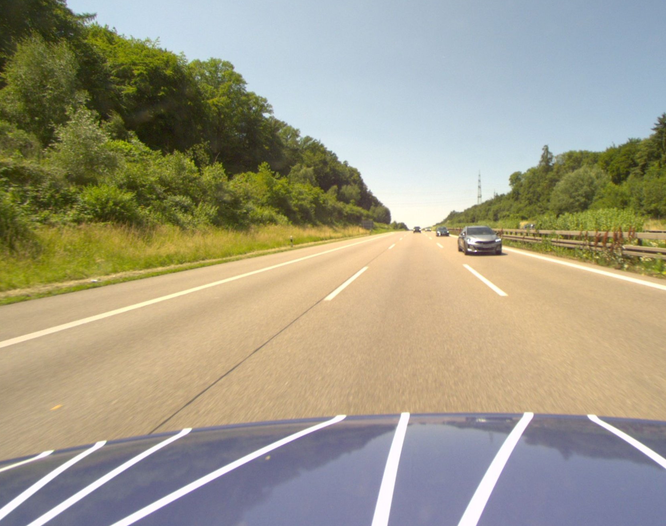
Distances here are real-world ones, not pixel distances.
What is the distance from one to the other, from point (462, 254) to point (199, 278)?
1248 cm

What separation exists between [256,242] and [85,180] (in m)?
11.1

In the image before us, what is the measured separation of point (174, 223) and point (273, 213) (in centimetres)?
1692

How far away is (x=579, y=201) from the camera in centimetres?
6725

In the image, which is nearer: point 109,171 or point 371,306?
point 371,306

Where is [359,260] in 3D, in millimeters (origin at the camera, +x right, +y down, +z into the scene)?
(1500, -142, 17942)

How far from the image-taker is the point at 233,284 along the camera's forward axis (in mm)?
12028

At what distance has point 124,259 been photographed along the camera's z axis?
17518 mm

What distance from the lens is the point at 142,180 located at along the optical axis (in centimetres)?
2767

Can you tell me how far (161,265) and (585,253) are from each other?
1827 cm

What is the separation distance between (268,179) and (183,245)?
24.7 metres

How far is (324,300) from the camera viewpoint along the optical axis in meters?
8.78

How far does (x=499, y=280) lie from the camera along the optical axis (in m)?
9.75

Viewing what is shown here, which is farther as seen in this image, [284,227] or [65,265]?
[284,227]

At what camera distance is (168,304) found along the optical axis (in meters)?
9.46

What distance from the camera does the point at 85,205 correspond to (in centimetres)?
2033

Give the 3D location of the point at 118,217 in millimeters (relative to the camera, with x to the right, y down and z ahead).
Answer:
(-10156, -2347, 20379)

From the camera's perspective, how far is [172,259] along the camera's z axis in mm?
19474

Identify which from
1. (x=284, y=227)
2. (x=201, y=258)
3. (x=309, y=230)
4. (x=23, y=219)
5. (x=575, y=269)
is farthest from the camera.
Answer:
(x=309, y=230)

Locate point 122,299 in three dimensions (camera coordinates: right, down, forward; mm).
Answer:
(-5075, 839, 10584)

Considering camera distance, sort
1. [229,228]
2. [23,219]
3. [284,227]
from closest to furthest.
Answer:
[23,219], [229,228], [284,227]

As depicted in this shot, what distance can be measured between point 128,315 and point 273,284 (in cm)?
396
